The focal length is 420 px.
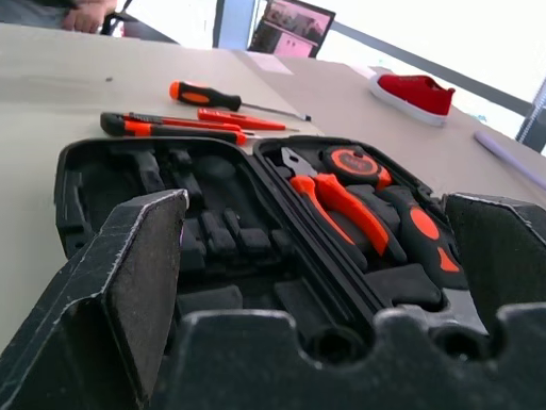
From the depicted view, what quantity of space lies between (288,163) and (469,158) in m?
0.33

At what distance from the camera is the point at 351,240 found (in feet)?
0.97

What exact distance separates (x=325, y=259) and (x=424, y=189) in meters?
0.16

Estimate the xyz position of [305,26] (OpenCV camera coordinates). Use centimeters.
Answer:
(8.2, -44.1, 102.3)

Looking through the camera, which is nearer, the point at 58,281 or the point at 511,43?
the point at 58,281

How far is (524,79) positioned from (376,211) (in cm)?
66.6

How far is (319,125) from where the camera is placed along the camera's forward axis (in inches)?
21.40

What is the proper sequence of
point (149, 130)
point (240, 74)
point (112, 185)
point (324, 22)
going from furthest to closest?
point (324, 22), point (240, 74), point (149, 130), point (112, 185)

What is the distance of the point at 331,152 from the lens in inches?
15.58

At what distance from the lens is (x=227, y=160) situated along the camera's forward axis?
0.36m

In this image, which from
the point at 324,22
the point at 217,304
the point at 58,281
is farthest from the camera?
the point at 324,22

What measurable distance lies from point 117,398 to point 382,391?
0.144 ft

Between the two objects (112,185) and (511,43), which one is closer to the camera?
(112,185)

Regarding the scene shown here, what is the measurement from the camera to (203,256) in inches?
9.70

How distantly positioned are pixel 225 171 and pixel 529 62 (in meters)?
0.73

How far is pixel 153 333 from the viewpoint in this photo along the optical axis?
7.5 cm

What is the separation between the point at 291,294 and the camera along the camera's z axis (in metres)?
0.24

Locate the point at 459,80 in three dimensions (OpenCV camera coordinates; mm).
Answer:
(395, -265, 871)

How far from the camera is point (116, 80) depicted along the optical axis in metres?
0.51

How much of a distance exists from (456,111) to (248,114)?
0.45 meters

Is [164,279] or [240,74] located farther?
[240,74]

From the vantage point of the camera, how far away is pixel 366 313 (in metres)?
0.22

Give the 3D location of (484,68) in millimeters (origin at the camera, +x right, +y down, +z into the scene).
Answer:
(436, -280, 840)
